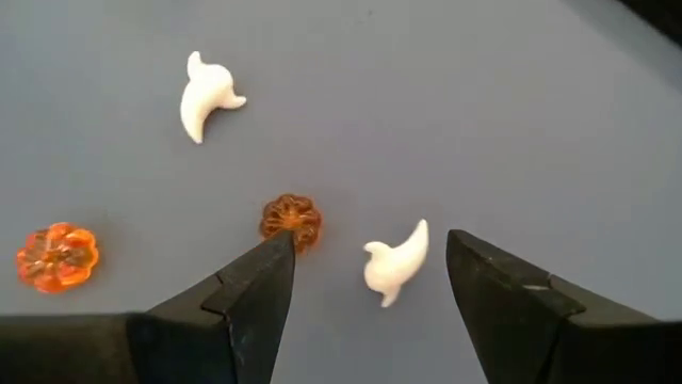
Query: Distance of pixel [109, 192] from the lens?
Result: Pixel [109, 192] has a depth from the camera of 136 millimetres.
Query: From pixel [135, 179], how far is pixel [562, 238]?
Result: Pixel [135, 179] and pixel [562, 238] sit about 179 millimetres from each other.
Query: How far away does pixel [167, 255] sit from the point where this was shot?
Result: In this image, the depth of pixel [167, 255] is roughly 132 millimetres.
